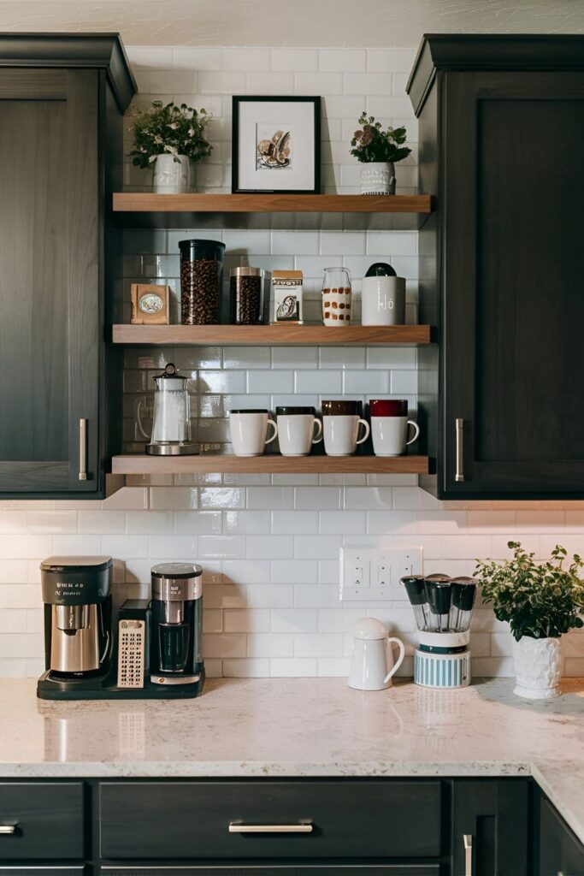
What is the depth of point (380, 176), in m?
2.178
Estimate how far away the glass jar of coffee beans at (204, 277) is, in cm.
216.0
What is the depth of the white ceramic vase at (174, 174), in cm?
220.1
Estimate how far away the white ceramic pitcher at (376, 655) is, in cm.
221.7
